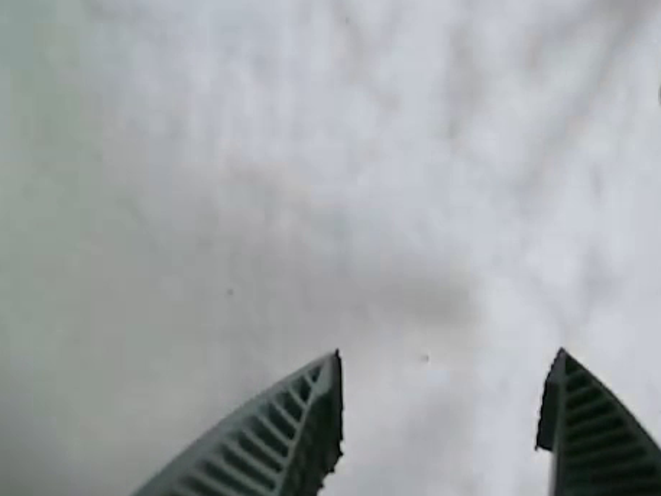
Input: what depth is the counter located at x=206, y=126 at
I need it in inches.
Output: 5.3in.
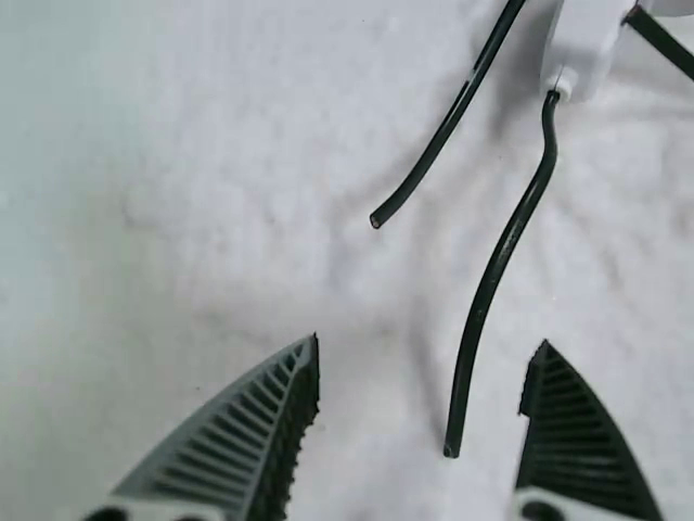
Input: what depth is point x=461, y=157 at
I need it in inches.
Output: 6.1in.
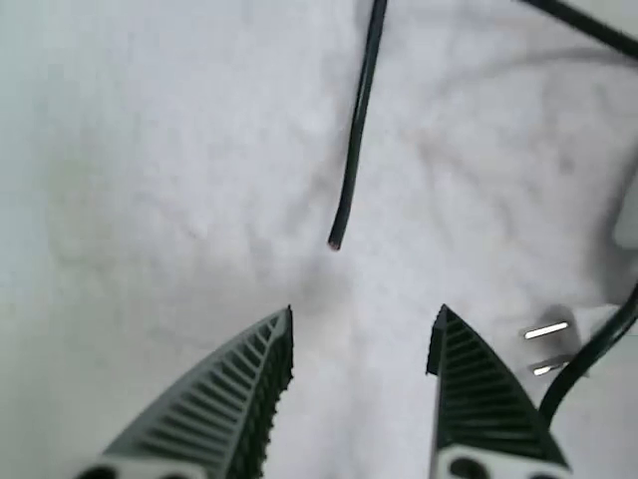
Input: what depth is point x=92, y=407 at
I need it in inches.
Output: 6.9in.
